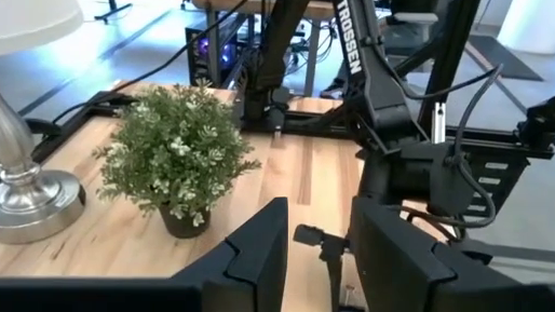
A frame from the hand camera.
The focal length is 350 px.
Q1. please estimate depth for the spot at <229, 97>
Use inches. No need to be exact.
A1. 35 inches

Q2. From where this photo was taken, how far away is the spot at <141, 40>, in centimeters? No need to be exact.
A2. 373 centimeters

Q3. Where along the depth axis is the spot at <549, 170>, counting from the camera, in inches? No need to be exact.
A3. 91 inches

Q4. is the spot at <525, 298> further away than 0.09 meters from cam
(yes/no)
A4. No

